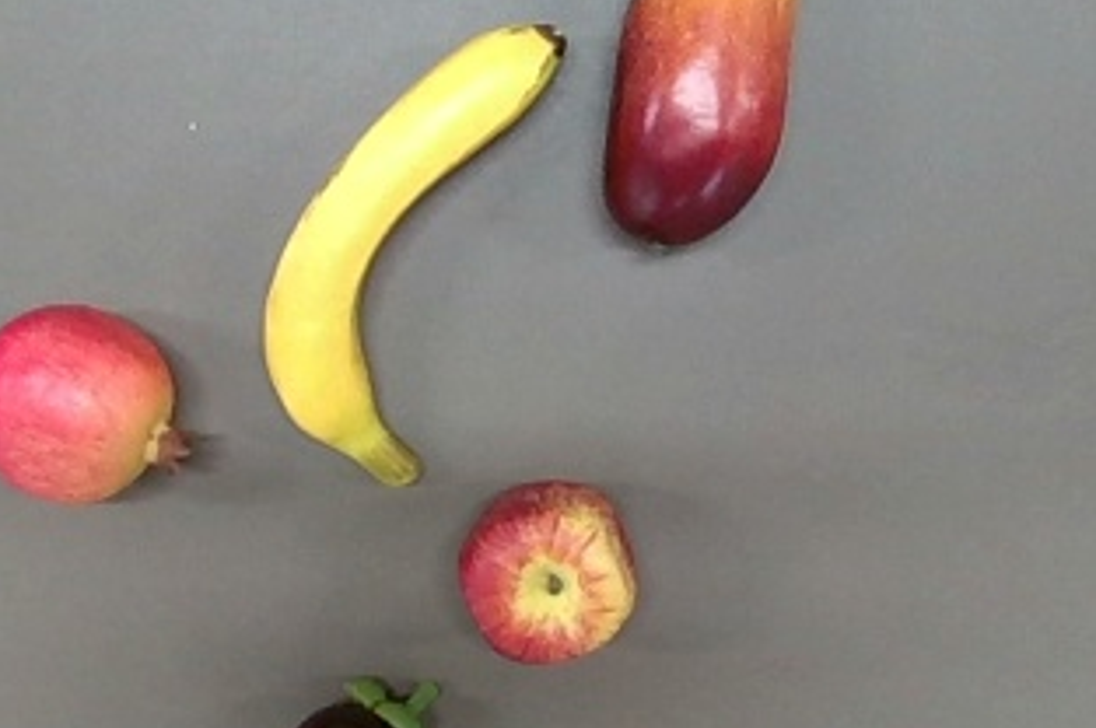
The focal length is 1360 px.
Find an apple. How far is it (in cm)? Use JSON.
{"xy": [551, 586], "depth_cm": 51.8}
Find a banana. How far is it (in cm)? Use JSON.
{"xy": [495, 78], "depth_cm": 50.5}
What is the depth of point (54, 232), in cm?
55.6
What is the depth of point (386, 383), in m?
0.565
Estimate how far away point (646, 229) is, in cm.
50.9
